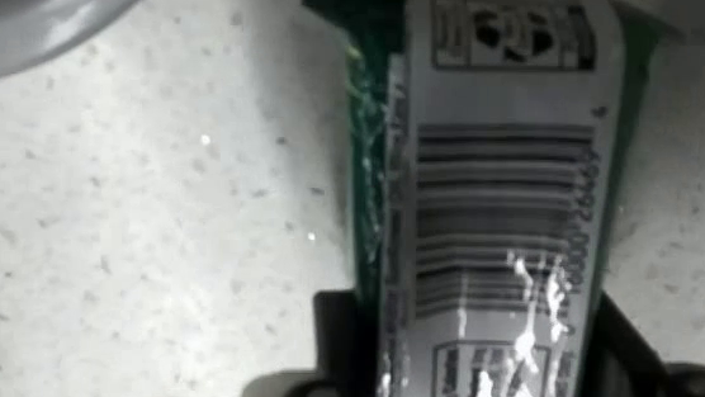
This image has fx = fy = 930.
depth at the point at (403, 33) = 13.4 cm.
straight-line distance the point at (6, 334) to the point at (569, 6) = 13.2 cm.
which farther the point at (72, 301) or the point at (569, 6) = The point at (72, 301).
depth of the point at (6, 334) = 19.4 cm.
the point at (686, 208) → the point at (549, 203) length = 6.0 cm.
